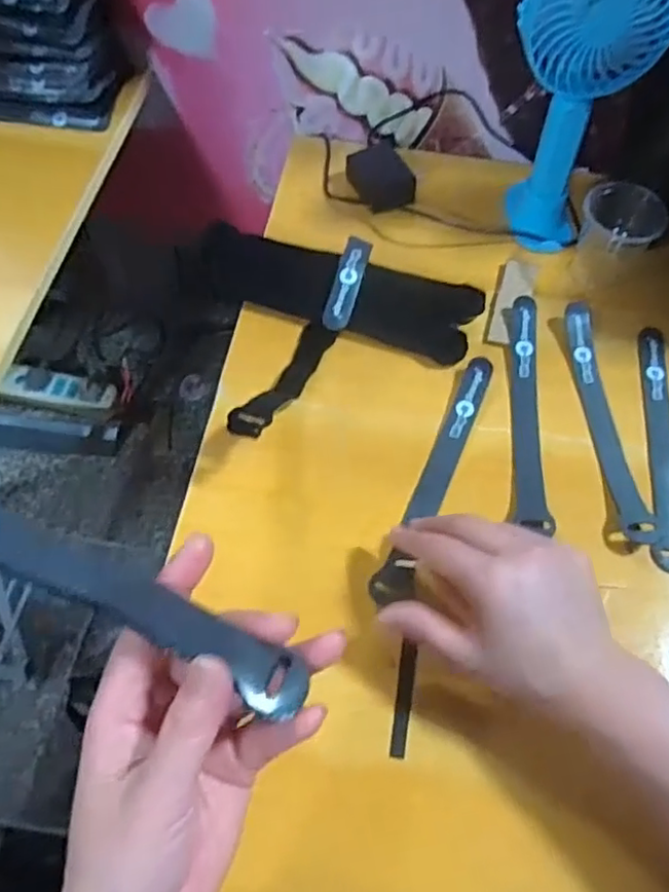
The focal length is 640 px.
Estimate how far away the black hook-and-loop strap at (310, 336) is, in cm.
45.6
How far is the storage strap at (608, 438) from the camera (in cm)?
46.1
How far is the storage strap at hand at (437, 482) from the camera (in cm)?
44.3
